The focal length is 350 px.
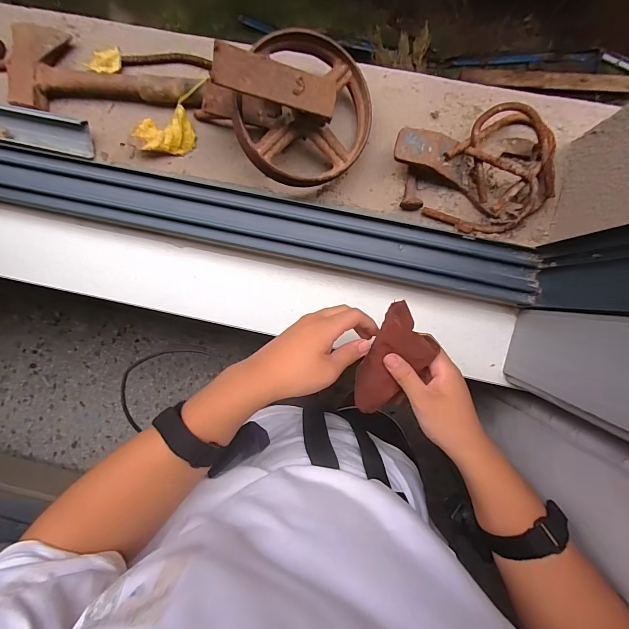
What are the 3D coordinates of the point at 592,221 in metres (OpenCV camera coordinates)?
(0.316, -0.105, 0.404)

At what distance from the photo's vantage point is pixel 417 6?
1.771 metres

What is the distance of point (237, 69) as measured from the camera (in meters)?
0.379

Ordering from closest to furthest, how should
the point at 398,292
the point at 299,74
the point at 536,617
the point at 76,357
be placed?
1. the point at 536,617
2. the point at 299,74
3. the point at 398,292
4. the point at 76,357

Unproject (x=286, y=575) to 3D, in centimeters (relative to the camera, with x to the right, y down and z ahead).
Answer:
(-1.8, 17.2, 23.4)

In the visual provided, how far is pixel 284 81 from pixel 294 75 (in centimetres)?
1.3

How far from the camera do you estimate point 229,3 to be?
180.8 centimetres

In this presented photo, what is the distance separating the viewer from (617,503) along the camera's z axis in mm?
334

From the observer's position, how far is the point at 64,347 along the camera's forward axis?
1.478 metres

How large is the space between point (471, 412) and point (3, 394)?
1.885m

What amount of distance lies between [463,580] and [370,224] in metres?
0.408

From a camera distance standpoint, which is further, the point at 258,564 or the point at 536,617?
the point at 536,617

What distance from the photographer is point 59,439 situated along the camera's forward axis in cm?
149.5

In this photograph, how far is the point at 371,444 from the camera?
48.6cm

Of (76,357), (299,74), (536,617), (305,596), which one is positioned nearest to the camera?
(305,596)

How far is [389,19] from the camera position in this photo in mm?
1847

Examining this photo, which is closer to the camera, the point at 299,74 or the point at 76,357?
the point at 299,74

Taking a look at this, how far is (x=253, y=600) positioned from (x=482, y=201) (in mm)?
485

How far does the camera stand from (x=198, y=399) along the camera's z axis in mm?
331

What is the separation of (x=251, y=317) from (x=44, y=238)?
0.346m

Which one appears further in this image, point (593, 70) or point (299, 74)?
point (593, 70)

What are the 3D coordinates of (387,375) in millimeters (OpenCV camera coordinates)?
(80, 66, 387)

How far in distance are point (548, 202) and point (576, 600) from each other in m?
0.450
